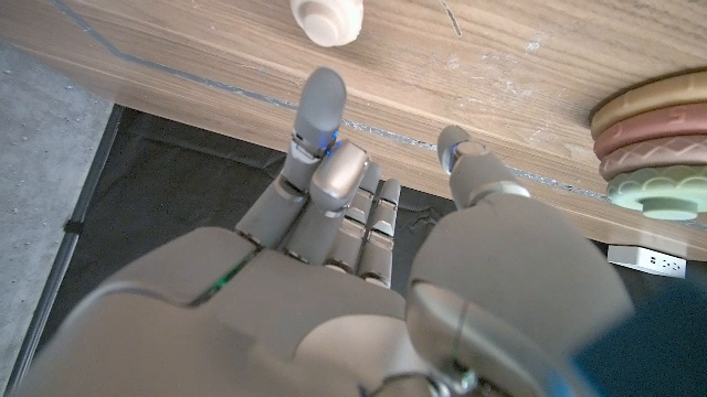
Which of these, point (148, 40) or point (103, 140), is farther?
point (103, 140)

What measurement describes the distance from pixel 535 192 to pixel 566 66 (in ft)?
1.031

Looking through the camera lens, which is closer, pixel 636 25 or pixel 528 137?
pixel 636 25

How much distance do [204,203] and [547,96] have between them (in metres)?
0.613

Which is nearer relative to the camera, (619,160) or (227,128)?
(619,160)

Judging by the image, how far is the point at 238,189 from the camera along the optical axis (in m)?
0.562

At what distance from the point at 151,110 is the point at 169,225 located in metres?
0.227

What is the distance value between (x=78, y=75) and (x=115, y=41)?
0.794ft

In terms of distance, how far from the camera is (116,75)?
0.387m

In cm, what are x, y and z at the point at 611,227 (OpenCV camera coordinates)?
(54.5, 4.1, 53.0)

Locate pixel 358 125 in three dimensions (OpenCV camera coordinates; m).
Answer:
(0.001, -0.106, 0.344)

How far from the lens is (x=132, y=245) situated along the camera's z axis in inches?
20.93

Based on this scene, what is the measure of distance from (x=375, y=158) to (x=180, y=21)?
0.311 metres

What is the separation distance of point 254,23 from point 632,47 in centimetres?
26.6

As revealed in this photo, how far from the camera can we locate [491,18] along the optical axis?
15.4 centimetres

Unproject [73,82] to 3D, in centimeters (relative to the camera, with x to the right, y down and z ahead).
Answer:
(-54.0, -22.0, 47.0)

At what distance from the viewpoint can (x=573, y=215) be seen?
51.0 cm

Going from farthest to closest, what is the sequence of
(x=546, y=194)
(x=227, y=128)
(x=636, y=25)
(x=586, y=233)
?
(x=586, y=233)
(x=227, y=128)
(x=546, y=194)
(x=636, y=25)

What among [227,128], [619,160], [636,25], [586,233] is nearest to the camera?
[636,25]

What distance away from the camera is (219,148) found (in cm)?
56.1

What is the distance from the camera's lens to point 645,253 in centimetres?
61.3

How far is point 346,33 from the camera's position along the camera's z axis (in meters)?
0.169

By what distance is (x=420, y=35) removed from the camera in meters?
0.180
